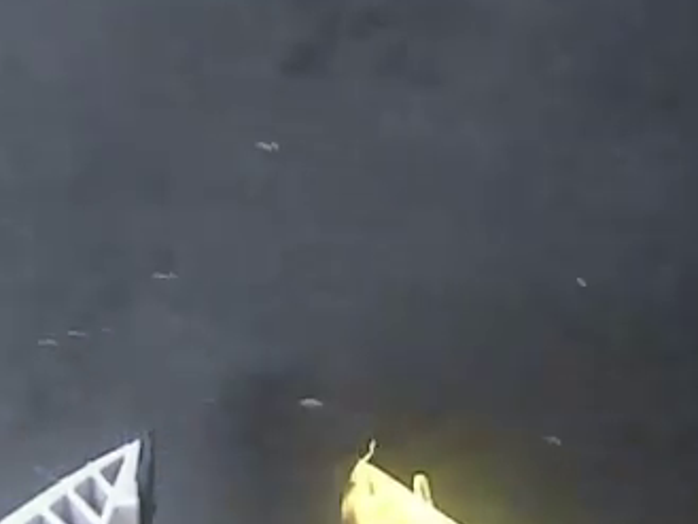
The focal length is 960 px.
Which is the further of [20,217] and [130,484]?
[20,217]

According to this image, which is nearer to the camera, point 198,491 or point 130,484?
point 130,484

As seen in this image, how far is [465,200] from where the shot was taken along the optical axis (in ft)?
0.476

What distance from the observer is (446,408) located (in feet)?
0.471

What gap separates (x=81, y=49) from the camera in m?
0.150

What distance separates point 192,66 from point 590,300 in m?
0.069

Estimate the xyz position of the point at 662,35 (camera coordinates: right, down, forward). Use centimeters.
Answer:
(4.4, -3.2, 14.5)

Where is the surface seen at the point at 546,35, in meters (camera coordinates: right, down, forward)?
(0.028, -0.032, 0.146)

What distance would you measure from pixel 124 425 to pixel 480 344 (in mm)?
55

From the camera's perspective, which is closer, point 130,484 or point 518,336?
point 130,484

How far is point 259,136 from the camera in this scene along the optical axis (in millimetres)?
147

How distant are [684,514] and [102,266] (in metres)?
0.093

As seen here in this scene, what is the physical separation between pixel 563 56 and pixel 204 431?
0.249 ft

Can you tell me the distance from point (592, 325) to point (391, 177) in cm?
3.6

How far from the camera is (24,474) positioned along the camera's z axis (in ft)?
0.480

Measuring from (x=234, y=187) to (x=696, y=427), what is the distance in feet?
0.246

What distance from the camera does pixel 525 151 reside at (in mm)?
145

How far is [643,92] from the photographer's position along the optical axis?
0.145 m

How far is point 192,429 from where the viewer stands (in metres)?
0.145

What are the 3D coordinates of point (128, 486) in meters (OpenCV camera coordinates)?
(-0.026, 0.027, 0.111)

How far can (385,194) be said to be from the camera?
0.146 metres
